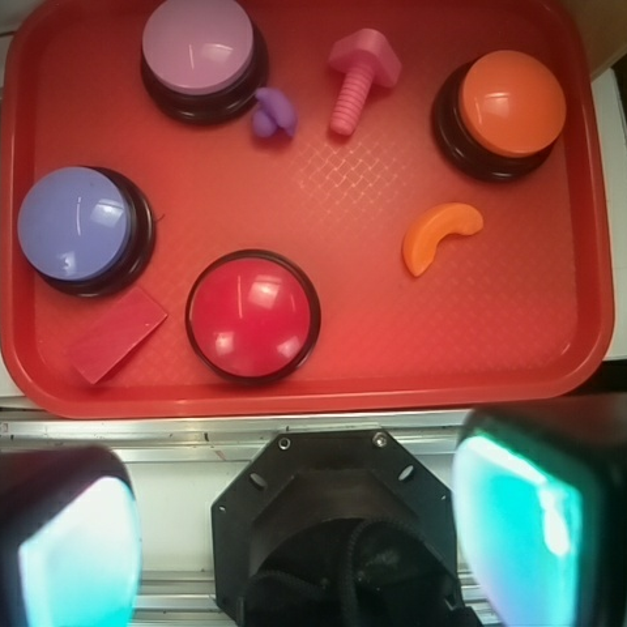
Looking at this photo, what's the depth of the orange button? -> 26.6 centimetres
What gripper opening do I need for the orange button? -> 7.1 centimetres
